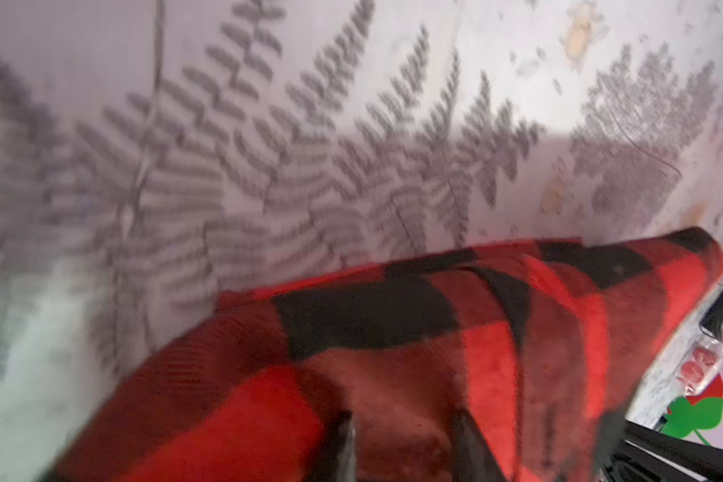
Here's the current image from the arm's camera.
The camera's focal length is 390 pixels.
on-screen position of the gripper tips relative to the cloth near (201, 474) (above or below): above
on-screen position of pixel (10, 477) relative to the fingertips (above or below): below
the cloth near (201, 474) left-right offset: left 4.1 cm
